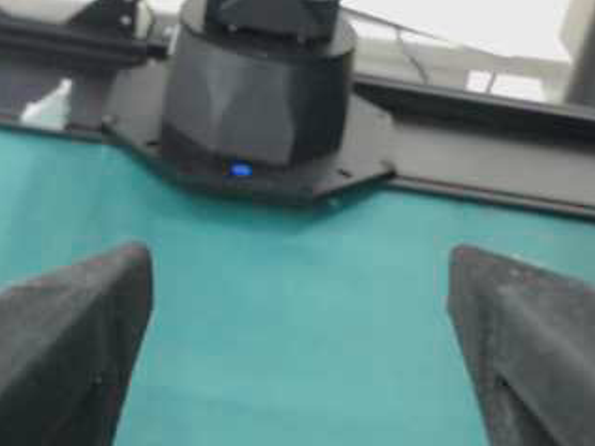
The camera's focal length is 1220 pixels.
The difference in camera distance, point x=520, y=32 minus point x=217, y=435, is 68.2cm.
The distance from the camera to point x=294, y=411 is 59.7cm.
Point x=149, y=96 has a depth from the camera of 83.9cm.
